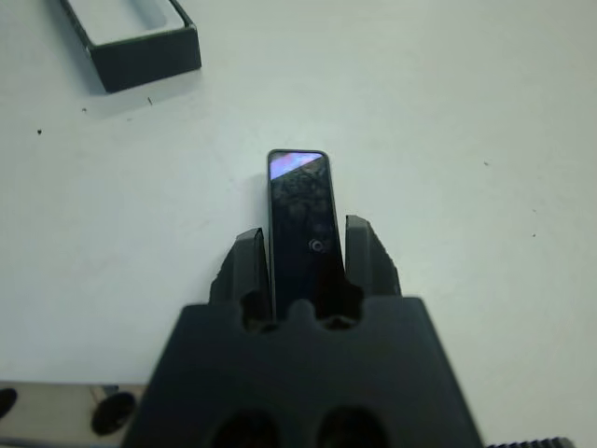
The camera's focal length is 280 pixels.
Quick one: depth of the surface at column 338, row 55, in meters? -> 0.174 meters
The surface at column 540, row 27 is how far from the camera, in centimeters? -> 25.5 centimeters
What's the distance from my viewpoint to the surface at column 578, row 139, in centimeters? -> 19.3 centimeters
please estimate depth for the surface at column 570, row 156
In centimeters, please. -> 18.3 centimeters
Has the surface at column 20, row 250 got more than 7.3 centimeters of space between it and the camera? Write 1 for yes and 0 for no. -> 1
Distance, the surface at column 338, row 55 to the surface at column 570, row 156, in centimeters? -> 17.0 centimeters
